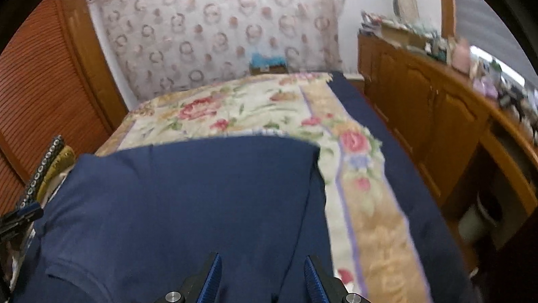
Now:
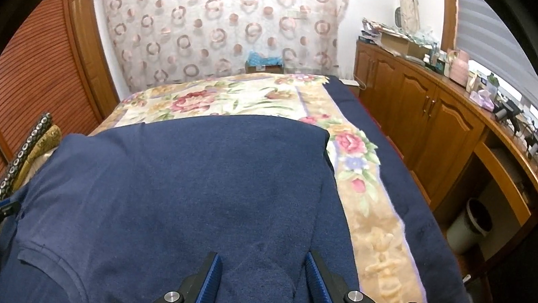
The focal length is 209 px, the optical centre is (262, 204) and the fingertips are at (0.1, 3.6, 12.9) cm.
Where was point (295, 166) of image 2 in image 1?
[284, 182]
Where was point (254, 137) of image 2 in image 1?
[249, 156]
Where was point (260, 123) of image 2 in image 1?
[253, 142]
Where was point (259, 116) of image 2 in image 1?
[252, 137]
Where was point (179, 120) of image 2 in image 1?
[182, 142]
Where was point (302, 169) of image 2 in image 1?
[290, 185]
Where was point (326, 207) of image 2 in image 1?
[310, 219]
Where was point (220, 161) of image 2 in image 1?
[219, 179]
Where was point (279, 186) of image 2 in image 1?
[270, 200]
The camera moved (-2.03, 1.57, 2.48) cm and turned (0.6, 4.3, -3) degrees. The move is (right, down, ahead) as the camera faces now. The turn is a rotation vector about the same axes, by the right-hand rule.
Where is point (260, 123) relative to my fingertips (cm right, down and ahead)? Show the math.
Match in image 1: (253, 142)
Lens distortion: too large to triangulate
Estimated depth ≈ 19.8 cm
Right of the camera ≈ -0.2 cm
Down from the camera ≈ -8.1 cm
From the fingertips = (right, down, depth) - fingertips = (-0.2, -8.1, 19.8) - (0.1, 3.6, 12.9) = (-0.3, -11.7, 6.9) cm
If I closed now, would that point be between the fingertips? no
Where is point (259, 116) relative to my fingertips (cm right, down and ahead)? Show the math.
Match in image 1: (252, 137)
Lens distortion: too large to triangulate
Estimated depth ≈ 20.8 cm
Right of the camera ≈ -0.4 cm
Down from the camera ≈ -9.2 cm
From the fingertips = (right, down, depth) - fingertips = (-0.4, -9.2, 20.8) - (0.1, 3.6, 12.9) = (-0.5, -12.8, 7.9) cm
If I closed now, would that point be between the fingertips? no
